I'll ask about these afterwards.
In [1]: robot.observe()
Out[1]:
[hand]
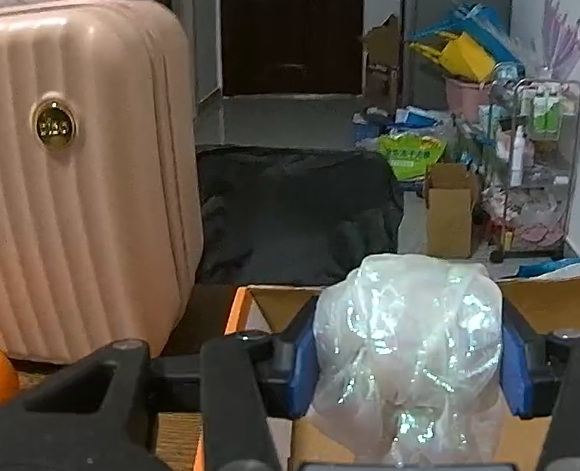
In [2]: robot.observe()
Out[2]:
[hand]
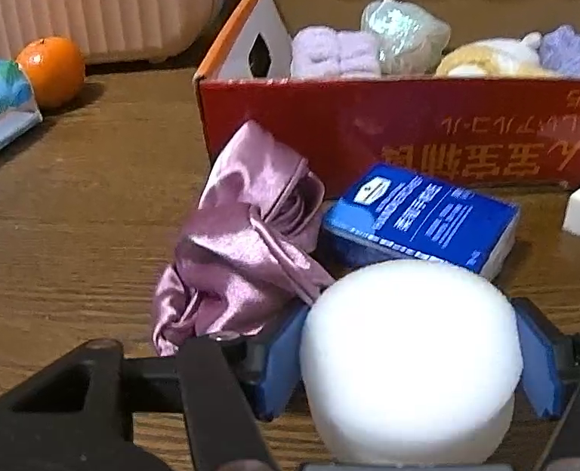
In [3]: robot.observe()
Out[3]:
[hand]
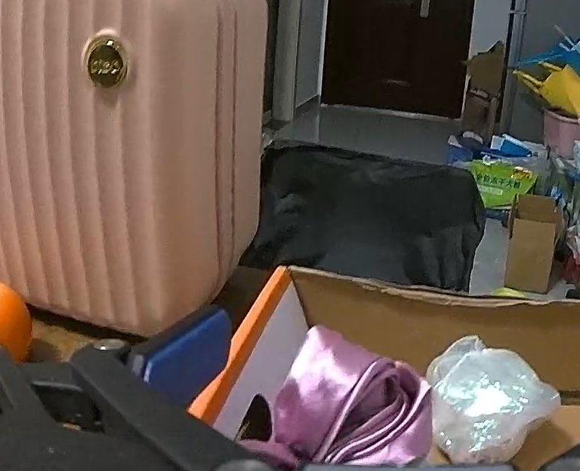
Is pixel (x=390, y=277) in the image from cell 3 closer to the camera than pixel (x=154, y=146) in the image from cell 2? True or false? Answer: False
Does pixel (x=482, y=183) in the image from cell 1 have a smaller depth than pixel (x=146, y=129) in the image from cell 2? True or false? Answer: False
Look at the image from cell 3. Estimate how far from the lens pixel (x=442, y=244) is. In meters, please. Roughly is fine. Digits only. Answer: 1.07
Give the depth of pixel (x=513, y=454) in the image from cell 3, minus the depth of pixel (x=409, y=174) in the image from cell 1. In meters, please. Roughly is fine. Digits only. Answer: -2.15
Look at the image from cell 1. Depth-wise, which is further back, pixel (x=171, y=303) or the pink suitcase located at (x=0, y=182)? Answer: pixel (x=171, y=303)
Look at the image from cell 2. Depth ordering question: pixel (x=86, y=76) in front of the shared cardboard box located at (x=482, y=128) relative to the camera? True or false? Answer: False
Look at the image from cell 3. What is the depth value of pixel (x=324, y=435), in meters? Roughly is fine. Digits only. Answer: 0.18
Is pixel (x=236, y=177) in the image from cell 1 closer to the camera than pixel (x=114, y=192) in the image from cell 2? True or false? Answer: False
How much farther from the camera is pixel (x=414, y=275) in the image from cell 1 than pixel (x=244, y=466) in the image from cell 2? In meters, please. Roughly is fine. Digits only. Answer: 0.07
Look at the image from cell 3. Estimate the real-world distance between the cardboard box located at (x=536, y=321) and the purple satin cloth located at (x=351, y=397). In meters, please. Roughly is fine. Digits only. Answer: 0.16
